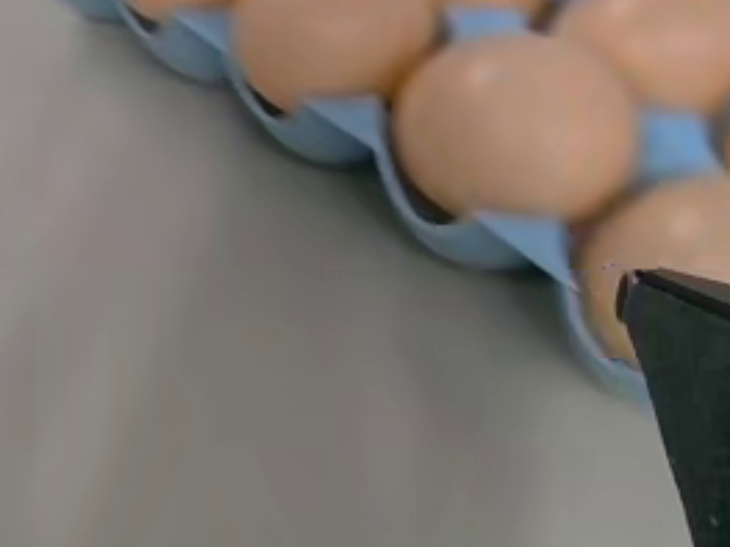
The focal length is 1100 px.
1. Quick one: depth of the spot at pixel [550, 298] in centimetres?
About 25.4 centimetres.
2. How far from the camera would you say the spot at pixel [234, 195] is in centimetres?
About 26.9 centimetres.
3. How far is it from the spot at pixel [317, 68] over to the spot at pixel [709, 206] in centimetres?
About 8.8 centimetres.
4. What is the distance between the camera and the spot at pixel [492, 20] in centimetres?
About 27.1 centimetres.
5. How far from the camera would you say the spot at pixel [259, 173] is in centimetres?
About 27.6 centimetres.
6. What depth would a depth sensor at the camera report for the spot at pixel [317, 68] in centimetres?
About 24.9 centimetres.
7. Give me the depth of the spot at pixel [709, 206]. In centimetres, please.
About 22.5 centimetres.
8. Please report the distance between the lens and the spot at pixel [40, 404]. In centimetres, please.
About 21.5 centimetres.
